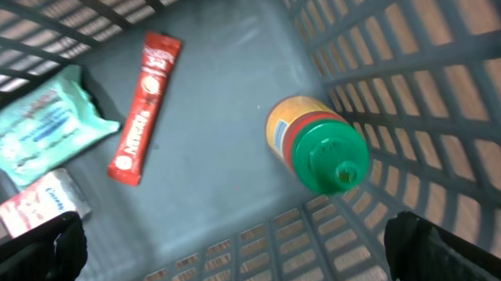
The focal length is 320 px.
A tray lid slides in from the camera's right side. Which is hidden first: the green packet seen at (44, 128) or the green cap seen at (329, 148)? the green cap
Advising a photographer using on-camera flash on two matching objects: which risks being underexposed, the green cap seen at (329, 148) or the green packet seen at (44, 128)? the green packet
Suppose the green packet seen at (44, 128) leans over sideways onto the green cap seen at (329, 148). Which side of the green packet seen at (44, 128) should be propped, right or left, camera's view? right
